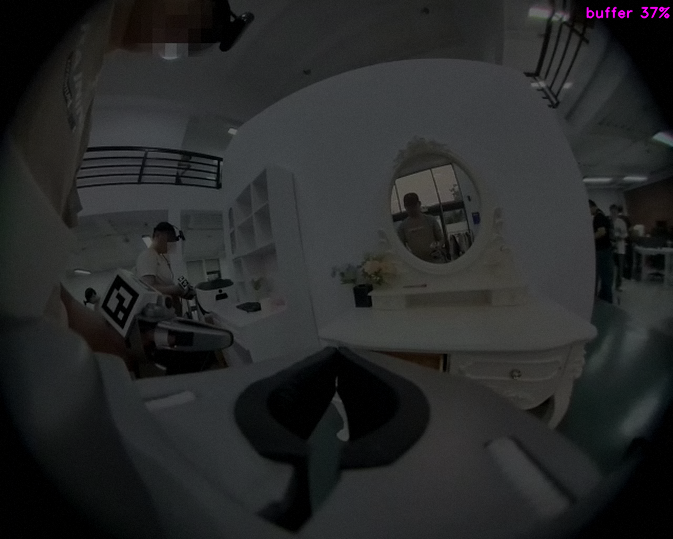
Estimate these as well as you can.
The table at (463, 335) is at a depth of 40.2 cm.
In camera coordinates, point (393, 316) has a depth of 68.5 cm.
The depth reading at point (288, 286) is 117.1 cm.
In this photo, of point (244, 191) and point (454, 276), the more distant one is point (244, 191).
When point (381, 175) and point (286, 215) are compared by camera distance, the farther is point (286, 215).
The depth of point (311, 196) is 118.1 cm.
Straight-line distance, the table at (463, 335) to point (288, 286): 108.9 cm.
